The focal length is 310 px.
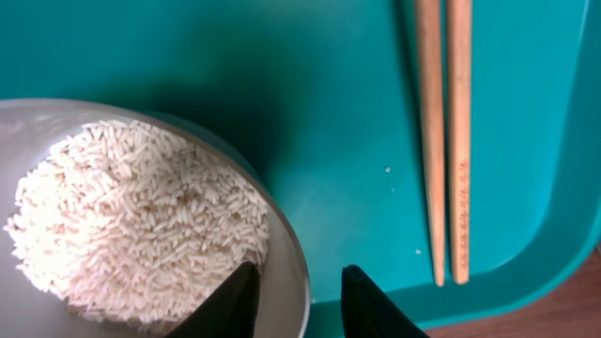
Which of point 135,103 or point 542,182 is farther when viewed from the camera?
point 542,182

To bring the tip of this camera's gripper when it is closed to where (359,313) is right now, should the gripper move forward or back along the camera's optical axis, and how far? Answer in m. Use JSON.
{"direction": "back", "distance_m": 0.022}

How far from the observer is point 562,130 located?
137 millimetres

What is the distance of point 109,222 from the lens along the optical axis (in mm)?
116

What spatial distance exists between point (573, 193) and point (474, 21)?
0.315 ft

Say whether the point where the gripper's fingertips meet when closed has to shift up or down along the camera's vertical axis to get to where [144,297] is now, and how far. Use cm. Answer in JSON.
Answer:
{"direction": "down", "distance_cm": 1.9}

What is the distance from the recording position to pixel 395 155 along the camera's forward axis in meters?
0.13

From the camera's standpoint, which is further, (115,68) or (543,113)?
(543,113)

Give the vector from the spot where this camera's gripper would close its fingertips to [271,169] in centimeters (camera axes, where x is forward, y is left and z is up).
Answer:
(3.5, 1.2, 3.4)

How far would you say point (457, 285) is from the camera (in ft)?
0.53

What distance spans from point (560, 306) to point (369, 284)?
7.07 inches

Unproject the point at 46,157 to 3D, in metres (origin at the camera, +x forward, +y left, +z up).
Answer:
(0.108, 0.092, 0.005)

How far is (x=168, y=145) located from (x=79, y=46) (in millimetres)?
46

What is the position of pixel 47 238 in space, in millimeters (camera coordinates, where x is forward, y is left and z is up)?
(115, 97, -26)

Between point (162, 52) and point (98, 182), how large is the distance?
53 millimetres

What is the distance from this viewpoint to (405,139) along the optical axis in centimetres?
13.1

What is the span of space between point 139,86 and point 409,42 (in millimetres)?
104

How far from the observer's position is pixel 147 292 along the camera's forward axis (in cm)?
12.4

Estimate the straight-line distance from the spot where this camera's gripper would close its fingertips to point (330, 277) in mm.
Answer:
65

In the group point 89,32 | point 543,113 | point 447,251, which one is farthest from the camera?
point 447,251

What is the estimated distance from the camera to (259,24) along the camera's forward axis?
0.11 meters

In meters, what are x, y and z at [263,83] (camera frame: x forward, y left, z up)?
(0.117, 0.015, 0.033)

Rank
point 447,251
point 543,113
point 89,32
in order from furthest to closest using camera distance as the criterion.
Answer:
point 447,251 > point 543,113 > point 89,32

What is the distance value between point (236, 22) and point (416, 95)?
0.07m

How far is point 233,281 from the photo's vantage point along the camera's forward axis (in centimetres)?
7.8

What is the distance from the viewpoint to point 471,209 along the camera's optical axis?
0.15 meters

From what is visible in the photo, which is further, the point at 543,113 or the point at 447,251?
the point at 447,251
